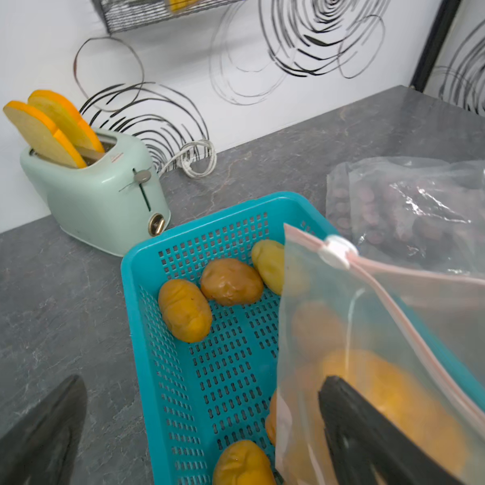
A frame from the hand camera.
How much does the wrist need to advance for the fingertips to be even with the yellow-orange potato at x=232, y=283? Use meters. 0.238 m.
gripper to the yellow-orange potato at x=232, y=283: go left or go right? Right.
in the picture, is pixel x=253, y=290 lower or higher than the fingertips Higher.
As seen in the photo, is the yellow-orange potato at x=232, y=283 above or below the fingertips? Above.
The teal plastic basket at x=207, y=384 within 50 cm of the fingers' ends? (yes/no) Yes.
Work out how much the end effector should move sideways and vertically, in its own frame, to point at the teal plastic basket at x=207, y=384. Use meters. Right: 0.005 m, then down: 0.216 m.
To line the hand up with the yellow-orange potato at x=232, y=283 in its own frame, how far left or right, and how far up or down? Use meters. Right: 0.038 m, then down: 0.119 m.
